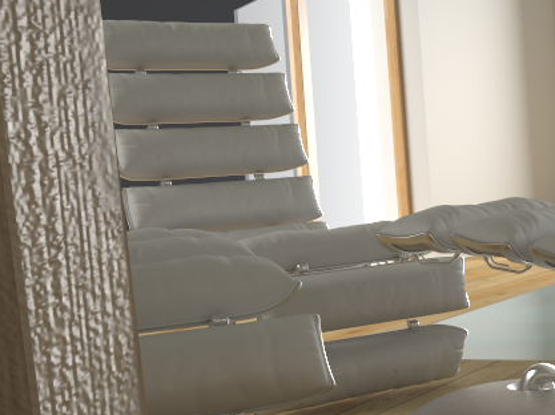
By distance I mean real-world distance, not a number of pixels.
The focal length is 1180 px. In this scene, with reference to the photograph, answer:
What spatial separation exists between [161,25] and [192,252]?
4.49 feet

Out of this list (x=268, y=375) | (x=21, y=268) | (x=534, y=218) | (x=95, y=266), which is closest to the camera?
(x=21, y=268)

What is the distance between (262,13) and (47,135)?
523 cm

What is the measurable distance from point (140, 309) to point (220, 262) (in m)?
0.15

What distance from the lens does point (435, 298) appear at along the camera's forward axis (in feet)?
8.76

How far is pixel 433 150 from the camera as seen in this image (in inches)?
254

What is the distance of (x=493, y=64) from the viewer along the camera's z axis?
23.6 feet

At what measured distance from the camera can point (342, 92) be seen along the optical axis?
597cm

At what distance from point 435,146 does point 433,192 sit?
259 millimetres

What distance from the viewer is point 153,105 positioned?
313 centimetres

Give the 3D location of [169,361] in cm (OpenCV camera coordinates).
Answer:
(-15, 21, 169)

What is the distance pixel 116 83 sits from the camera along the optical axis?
10.2ft

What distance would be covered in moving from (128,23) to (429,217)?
132cm

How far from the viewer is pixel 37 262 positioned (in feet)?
0.83

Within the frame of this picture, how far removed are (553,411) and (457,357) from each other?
61 centimetres

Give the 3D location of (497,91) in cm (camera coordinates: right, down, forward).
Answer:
(136, -72, 722)

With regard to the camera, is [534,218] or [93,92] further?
[534,218]

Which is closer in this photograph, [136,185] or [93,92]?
[93,92]

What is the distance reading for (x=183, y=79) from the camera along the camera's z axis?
319 centimetres

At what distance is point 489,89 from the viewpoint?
712 cm

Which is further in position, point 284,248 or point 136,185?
point 136,185

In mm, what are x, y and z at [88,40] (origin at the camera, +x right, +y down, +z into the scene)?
(-43, -38, 274)

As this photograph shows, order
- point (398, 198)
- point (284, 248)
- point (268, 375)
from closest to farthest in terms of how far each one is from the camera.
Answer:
point (268, 375) < point (284, 248) < point (398, 198)
